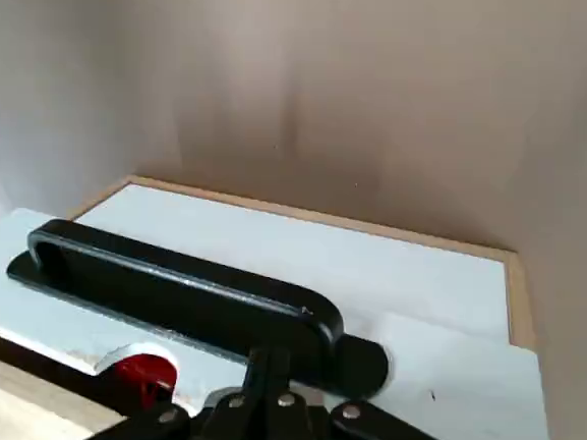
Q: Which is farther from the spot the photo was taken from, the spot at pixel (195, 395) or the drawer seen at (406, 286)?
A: drawer seen at (406, 286)
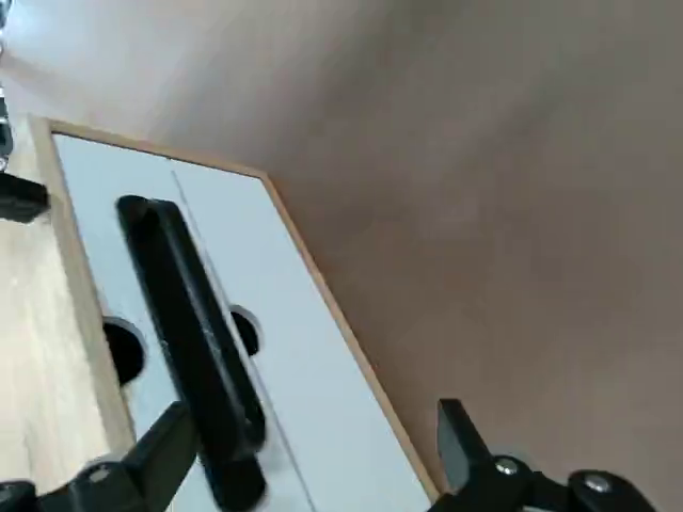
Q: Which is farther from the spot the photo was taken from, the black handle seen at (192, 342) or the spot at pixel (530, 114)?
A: spot at pixel (530, 114)
